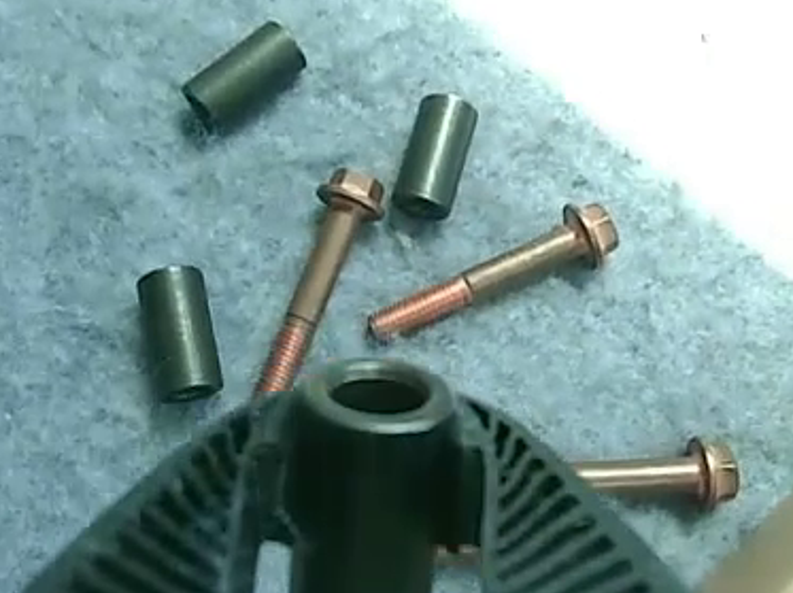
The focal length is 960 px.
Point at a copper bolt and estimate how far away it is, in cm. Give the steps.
Pixel: (587, 232)
Edges: (404, 297), (613, 225)
Size in pixels = √((613 − 404)² + (297 − 225)²) = 221 px
True size ≈ 6.3 cm
Depth = focal length × true size / size in pixels = 960 × 6.3 / 221 = 27.4 cm
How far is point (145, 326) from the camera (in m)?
0.26
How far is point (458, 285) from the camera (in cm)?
27.0
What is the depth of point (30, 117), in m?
0.28
